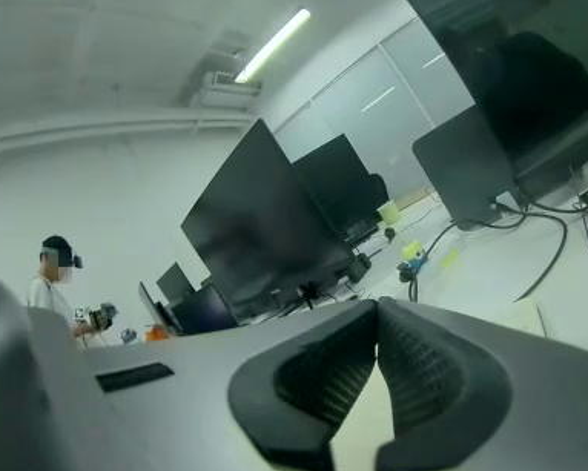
Q1. Could you estimate how far the spot at x=270, y=88 is from the camera? Answer in a sentence.
A1. It's 341 cm away.

Q2. Guess how far the spot at x=249, y=72 is from the lens. Tell me briefly.
A2. Maybe 259 cm.

Q3. For my depth test, please say which of the spot at x=171, y=296 and the spot at x=286, y=54 is the farther object. Answer in a sentence.
A3. The spot at x=286, y=54 is the farther one.

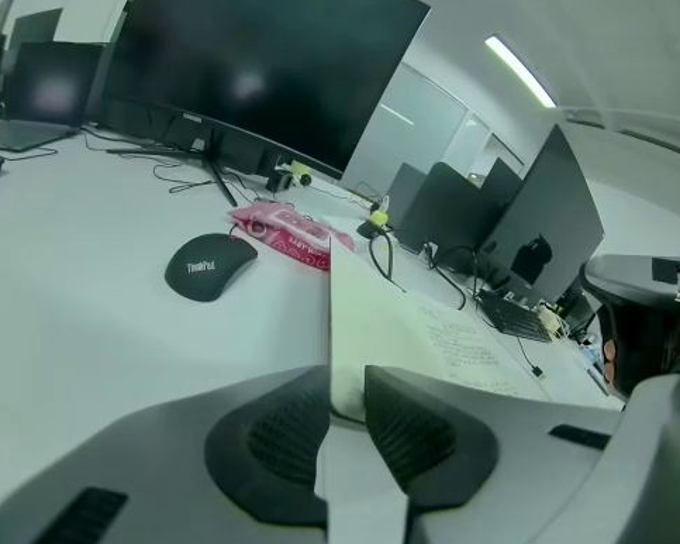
Q4. Could you estimate how far the spot at x=511, y=102 is from the camera? Answer in a sentence.
A4. It's 229 cm away.

Q5. Guess how far the spot at x=359, y=159 is from the lens. Tell me briefly.
A5. Maybe 276 cm.

Q6. For my depth test, please say which of the spot at x=362, y=144 and the spot at x=218, y=137 is the farther object. Answer in a sentence.
A6. The spot at x=362, y=144 is the farther one.

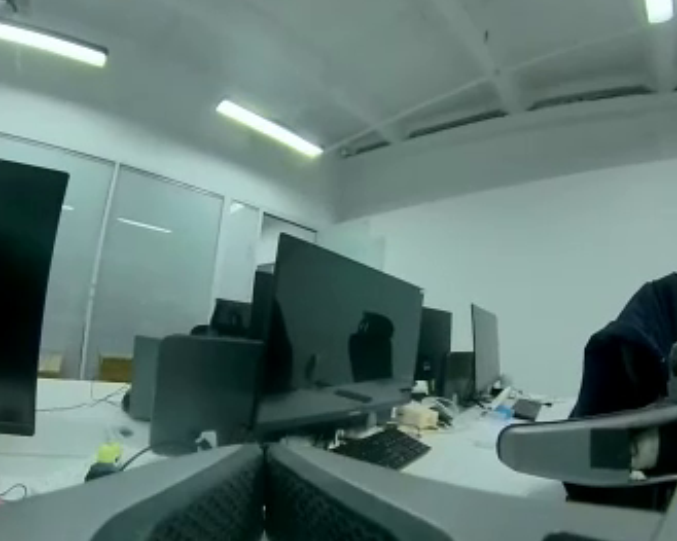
Q7. Could you estimate how far the spot at x=466, y=107 is from the camera? Answer in a sentence.
A7. It's 384 cm away.

Q8. Guess how far the spot at x=81, y=361 is from the lens. Tell me briefly.
A8. Maybe 217 cm.

Q9. For my depth test, please say which of the spot at x=91, y=439 and the spot at x=307, y=5 is the farther object. Answer in a sentence.
A9. The spot at x=307, y=5 is the farther one.

